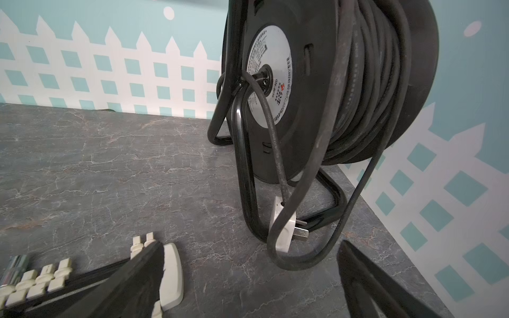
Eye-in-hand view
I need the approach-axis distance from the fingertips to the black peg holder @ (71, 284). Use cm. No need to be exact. 3 cm or so.
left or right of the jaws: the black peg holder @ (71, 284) Left, no doubt.
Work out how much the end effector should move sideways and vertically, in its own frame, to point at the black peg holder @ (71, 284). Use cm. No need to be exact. It's 15 cm left and 7 cm down in the gripper's frame.
